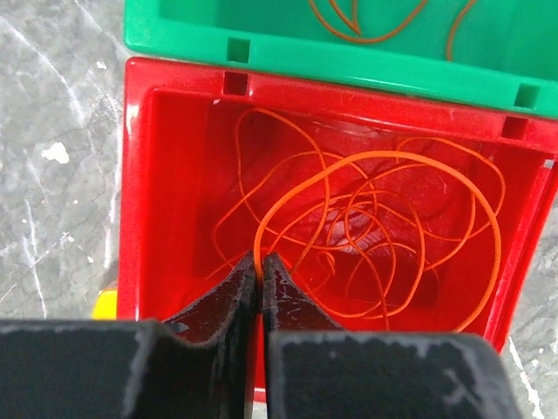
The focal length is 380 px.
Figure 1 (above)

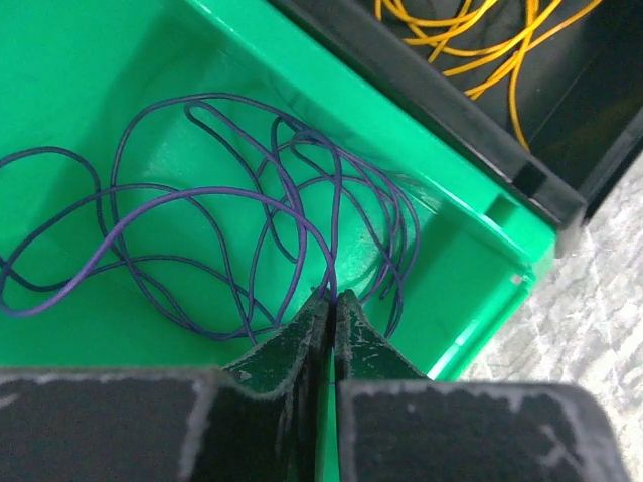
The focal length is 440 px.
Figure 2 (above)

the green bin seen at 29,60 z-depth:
110 millimeters.
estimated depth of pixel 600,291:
199 millimeters.
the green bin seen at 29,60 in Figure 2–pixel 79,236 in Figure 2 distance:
80 millimeters.
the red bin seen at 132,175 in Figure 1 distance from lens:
124 millimeters.
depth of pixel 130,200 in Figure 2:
174 millimeters.
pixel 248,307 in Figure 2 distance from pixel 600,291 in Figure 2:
166 millimeters.
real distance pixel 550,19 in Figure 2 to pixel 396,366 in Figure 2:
159 millimeters.
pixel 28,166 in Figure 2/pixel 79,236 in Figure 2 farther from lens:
Pixel 79,236 in Figure 2.
